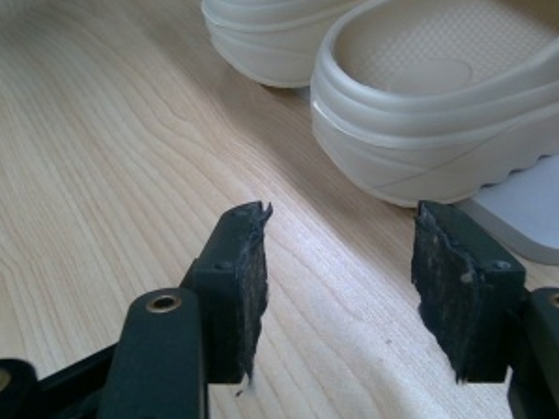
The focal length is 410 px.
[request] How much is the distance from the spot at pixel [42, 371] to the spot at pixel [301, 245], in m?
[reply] ~0.120 m
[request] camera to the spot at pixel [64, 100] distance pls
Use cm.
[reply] ~27.9 cm
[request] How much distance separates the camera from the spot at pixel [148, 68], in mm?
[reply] ~284 mm
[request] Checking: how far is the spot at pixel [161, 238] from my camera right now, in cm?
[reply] ~20.1 cm
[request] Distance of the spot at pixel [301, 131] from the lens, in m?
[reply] ~0.226 m
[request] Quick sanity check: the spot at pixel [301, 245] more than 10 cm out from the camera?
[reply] yes
